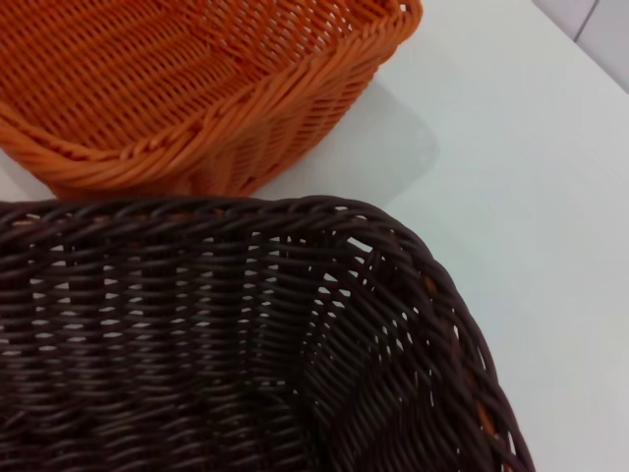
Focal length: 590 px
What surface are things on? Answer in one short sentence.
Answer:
They are on a plain white surface.
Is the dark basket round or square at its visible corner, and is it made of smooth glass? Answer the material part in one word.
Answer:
Woven
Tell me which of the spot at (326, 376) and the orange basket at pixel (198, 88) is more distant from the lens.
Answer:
orange basket at pixel (198, 88)
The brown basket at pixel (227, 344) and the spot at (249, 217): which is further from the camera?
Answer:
brown basket at pixel (227, 344)
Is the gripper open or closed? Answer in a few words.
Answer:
No gripper is visible.
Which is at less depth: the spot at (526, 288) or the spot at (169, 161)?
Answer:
spot at (169, 161)
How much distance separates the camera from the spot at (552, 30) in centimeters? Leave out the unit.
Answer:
45.0
